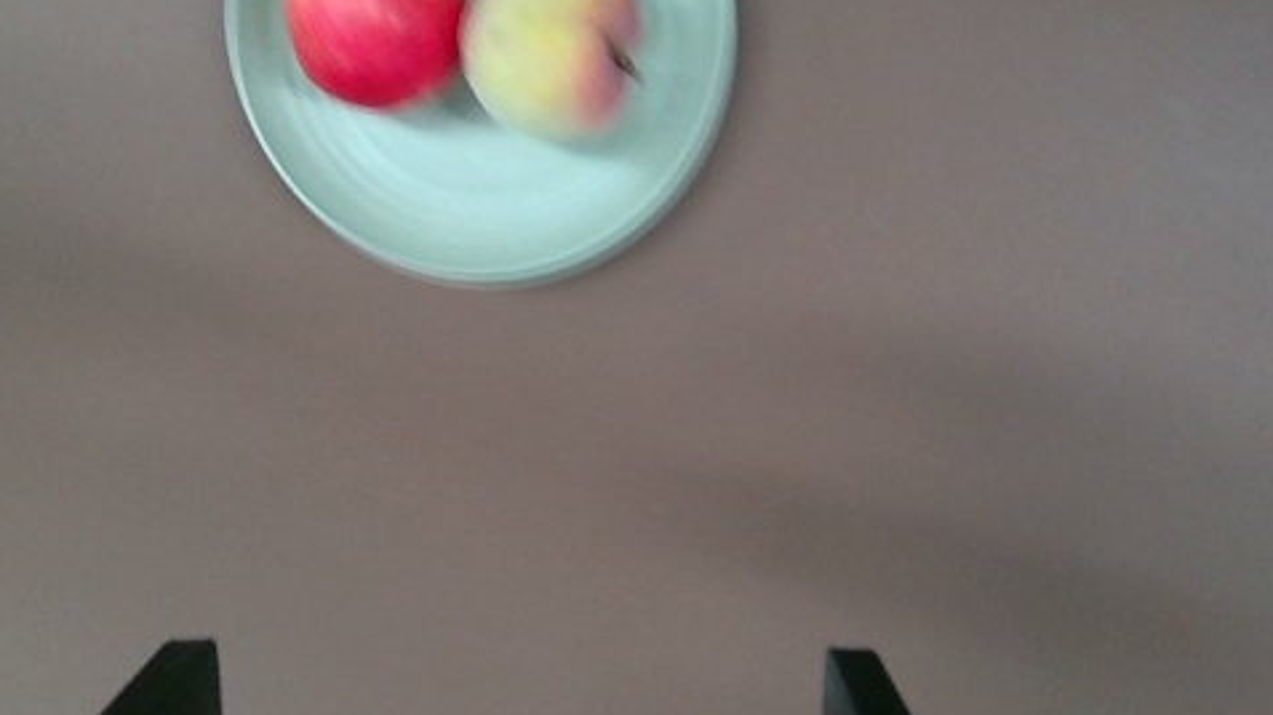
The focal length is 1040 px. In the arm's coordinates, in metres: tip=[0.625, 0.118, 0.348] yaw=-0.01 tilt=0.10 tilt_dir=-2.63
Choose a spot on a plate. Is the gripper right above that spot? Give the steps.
Plate: at (540, 196)
Where the gripper would land: (633, 300)
Error right in the picture ≈ -0.043 m
Error up in the picture ≈ 0.052 m
Picture right, in the arm's axes = (cos(yaw), sin(yaw)) = (cos(-0.01), sin(-0.01)) = (1.000, -0.010)
Picture up, in the arm's axes = (-sin(yaw), cos(yaw)) = (0.010, 1.000)
Move = error right · picture right + error up · picture up = -0.043 · (1.000, -0.010) + 0.052 · (0.010, 1.000) = (-0.042, 0.052) m
New position = tip + move = (0.625, 0.118) + (-0.042, 0.052) = (0.583, 0.170) m
Distance to move = √((-0.042)² + 0.052²) = 0.067 m
Lined up (within 0.02 m)? 0.067 ≥ 0.02, so no
